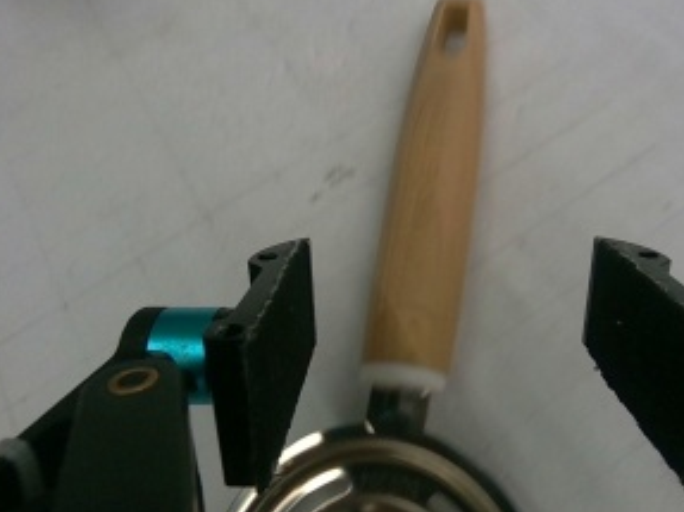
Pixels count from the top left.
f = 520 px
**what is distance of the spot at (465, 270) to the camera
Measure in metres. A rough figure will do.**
0.13

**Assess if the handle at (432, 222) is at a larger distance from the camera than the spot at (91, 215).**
no

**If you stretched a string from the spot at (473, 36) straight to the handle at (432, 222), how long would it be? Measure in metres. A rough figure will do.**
0.07

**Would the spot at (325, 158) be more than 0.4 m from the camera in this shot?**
no

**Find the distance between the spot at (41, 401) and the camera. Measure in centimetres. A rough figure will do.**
15

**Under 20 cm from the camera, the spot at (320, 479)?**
yes

